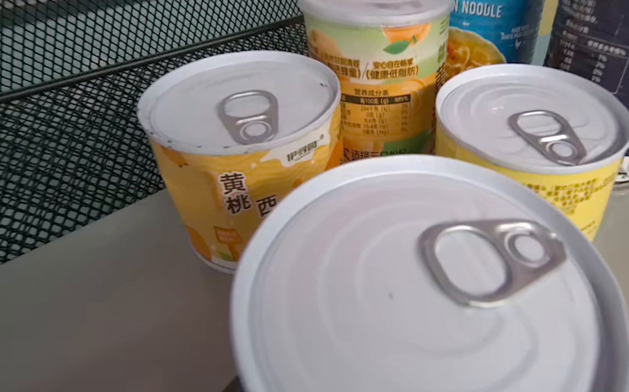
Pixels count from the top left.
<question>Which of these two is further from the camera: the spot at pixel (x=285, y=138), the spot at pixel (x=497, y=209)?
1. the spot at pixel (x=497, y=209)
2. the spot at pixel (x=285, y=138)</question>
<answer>2. the spot at pixel (x=285, y=138)</answer>
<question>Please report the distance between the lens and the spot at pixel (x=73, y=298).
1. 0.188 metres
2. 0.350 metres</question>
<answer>1. 0.188 metres</answer>
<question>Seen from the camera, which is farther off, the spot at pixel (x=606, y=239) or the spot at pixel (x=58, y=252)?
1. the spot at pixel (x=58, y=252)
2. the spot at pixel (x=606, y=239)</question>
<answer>1. the spot at pixel (x=58, y=252)</answer>
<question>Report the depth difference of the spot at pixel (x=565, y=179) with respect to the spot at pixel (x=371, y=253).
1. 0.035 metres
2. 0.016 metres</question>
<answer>1. 0.035 metres</answer>
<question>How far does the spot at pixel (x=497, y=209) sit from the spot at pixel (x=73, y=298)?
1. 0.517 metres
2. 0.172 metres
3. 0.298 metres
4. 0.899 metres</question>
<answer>2. 0.172 metres</answer>
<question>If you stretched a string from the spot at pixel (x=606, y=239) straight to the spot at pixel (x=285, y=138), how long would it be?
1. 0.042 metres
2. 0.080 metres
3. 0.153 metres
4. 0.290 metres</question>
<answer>3. 0.153 metres</answer>
